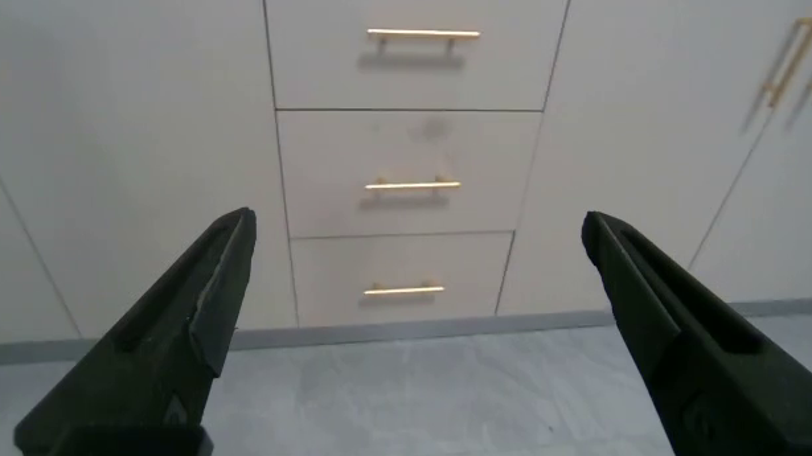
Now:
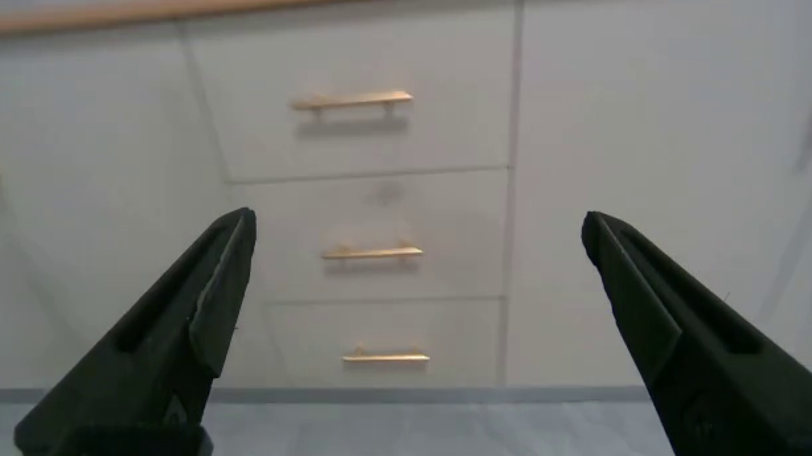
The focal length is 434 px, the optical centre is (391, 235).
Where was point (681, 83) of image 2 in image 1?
[679, 46]
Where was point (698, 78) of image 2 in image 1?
[691, 43]
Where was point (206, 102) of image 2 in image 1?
[270, 21]
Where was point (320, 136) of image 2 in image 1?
[381, 67]
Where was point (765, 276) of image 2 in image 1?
[703, 210]
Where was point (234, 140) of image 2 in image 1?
[292, 65]
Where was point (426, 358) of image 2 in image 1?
[441, 289]
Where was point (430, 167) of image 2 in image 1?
[476, 104]
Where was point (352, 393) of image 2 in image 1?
[351, 334]
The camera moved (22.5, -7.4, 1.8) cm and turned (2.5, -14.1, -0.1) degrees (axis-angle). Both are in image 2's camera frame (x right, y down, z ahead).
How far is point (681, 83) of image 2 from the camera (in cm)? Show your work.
Same point in image 1: (679, 46)
Lens distortion: small
With the camera's turn undone = (679, 46) rotated by (-2.5, 14.1, 0.1) degrees = (859, 28)
Disparity in x = 859 − 681 = 178 px
Pixels from centre = 859 − 391 = 468 px
Depth = (focal length × move right − pixels from centre × move ahead) / disparity = (434 × 22.5 − 468 × 1.8) / 178 = (9765 − 842.4) / 178 = 8922.6 / 178 = 50.1 cm
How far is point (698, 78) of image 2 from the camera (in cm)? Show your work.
Same point in image 1: (691, 43)
Lens distortion: small
With the camera's turn undone = (691, 43) rotated by (-2.5, 14.1, 0.1) degrees = (877, 23)
Disparity in x = 877 − 698 = 179 px
Pixels from centre = 877 − 391 = 486 px
Depth = (focal length × move right − pixels from centre × move ahead) / disparity = (434 × 22.5 − 486 × 1.8) / 179 = (9765 − 874.8) / 179 = 8890.2 / 179 = 49.7 cm
